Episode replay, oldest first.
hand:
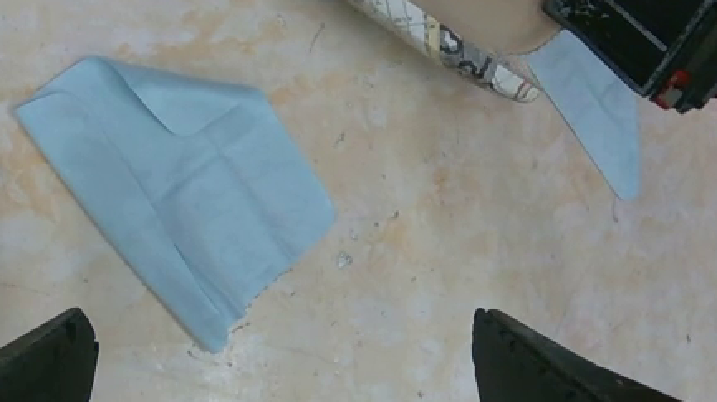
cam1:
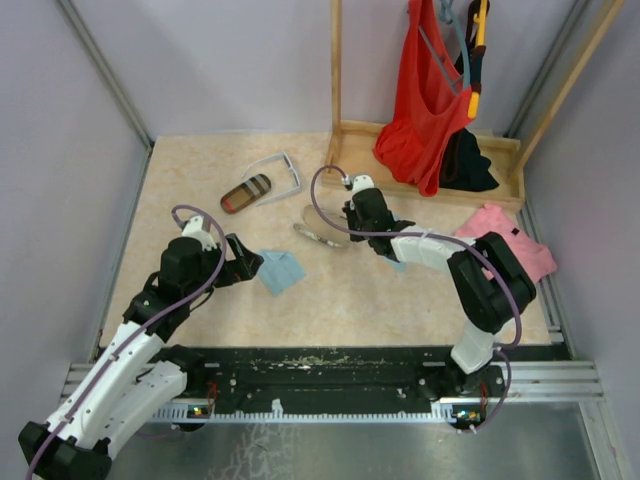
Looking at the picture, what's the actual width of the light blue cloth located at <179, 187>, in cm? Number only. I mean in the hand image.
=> 13.2
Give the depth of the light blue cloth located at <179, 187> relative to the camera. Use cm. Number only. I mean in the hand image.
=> 30.3
